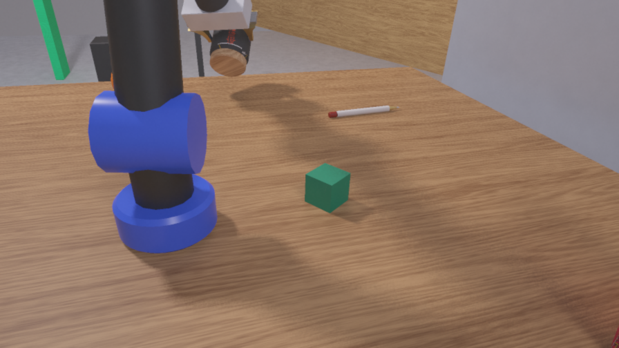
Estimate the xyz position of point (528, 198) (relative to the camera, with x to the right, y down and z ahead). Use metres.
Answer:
(0.238, 0.027, 0.427)

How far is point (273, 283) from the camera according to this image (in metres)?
0.306

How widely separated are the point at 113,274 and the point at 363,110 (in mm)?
434

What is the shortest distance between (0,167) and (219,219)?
0.919 feet

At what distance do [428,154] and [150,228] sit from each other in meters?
0.352

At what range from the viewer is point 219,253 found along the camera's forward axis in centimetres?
33.4

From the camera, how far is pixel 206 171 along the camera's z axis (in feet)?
1.492

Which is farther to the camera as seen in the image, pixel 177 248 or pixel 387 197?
pixel 387 197

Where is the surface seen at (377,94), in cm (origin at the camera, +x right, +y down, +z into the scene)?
(12.5, -14.7, 72.3)

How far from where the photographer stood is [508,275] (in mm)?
322

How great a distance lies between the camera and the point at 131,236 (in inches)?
12.69

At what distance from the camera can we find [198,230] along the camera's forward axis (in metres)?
0.336

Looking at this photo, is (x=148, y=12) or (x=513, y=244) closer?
(x=148, y=12)

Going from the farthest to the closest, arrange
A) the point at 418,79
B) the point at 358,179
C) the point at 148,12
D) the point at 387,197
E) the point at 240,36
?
1. the point at 418,79
2. the point at 240,36
3. the point at 358,179
4. the point at 387,197
5. the point at 148,12

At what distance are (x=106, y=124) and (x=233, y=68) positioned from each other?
1.335ft

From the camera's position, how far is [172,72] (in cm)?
29.4

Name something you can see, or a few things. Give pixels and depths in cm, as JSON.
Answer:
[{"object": "jar", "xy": [229, 52], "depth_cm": 64.0}, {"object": "block", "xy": [327, 187], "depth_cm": 37.9}, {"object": "pen", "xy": [360, 111], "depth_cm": 62.3}]

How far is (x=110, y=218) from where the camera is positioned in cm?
37.2
